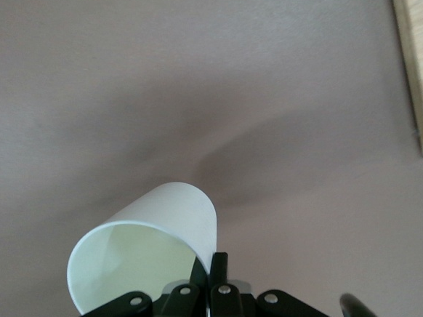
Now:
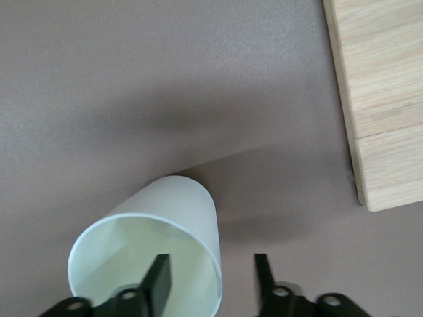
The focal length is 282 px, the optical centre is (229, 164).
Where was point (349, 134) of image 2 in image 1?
[416, 98]
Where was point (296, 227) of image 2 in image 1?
[372, 181]
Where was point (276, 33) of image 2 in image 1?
[354, 21]
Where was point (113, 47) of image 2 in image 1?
[219, 48]
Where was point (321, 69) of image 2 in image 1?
[391, 47]
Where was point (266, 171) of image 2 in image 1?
[347, 137]
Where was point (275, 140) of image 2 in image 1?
[354, 111]
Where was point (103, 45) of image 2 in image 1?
[211, 47]
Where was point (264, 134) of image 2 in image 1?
[345, 107]
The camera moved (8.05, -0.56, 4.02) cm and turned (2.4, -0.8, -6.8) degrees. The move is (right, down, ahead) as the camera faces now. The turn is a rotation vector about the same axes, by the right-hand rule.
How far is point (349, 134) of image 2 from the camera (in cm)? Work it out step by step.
Same point in image 1: (416, 98)
Lens distortion: small
With the camera's turn undone = (416, 98) rotated by (-2.4, 0.8, 6.8) degrees = (426, 133)
Parallax in x = 426 - 349 = 77 px
Pixels from centre = 426 - 229 = 197 px
Depth = (focal length * move right - pixels from centre * move ahead) / parallax = (282 * 8.05 - 197 * 4.02) / 77 = (2270.1 - 791.94) / 77 = 1478.16 / 77 = 19.2 cm
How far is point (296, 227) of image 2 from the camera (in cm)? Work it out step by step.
Same point in image 1: (372, 181)
Lens distortion: small
With the camera's turn undone = (372, 181) rotated by (-2.4, 0.8, 6.8) degrees = (374, 210)
Parallax in x = 374 - 296 = 78 px
Pixels from centre = 374 - 229 = 145 px
Depth = (focal length * move right - pixels from centre * move ahead) / parallax = (282 * 8.05 - 145 * 4.02) / 78 = (2270.1 - 582.9) / 78 = 1687.2 / 78 = 21.6 cm
